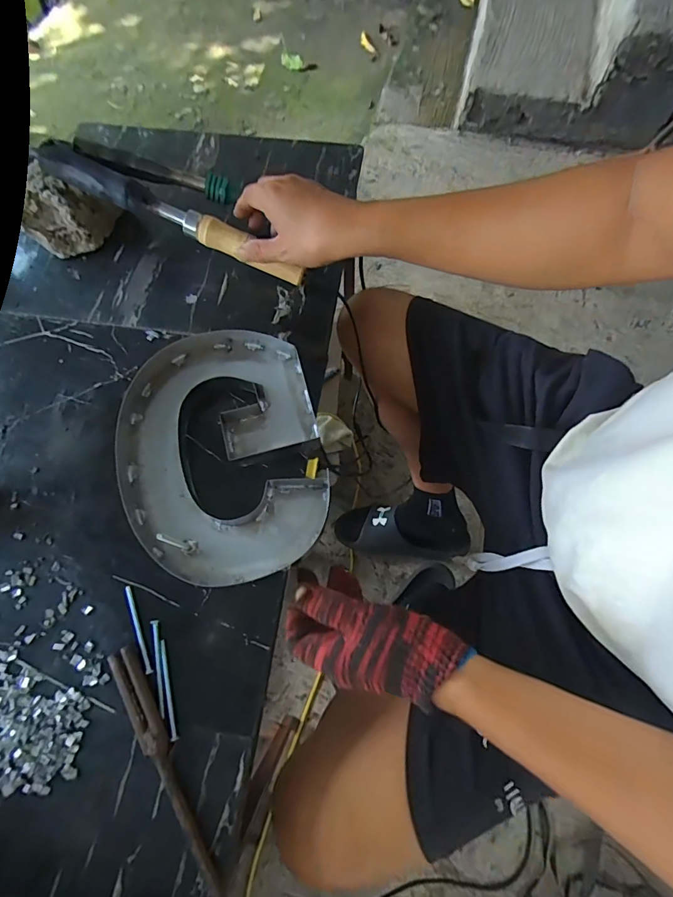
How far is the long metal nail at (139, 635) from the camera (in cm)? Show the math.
Endpoints: (126, 585), (150, 675)
Real span ≈ 8.0 cm
Apparent span = √((150 − 126)² + (675 − 585)²) = 93 px
Focal length ≈ 430 px
Distance = focal length × real span / apparent span = 430 × 8.0 / 93 = 37.0 cm
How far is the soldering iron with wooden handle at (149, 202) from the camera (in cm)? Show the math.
Endpoints: (29, 147), (302, 281)
Real span ≈ 33.3 cm
Apparent span = √((302 − 29)² + (281 − 147)²) = 304 px
Distance = focal length × real span / apparent span = 430 × 33.3 / 304 = 47.1 cm
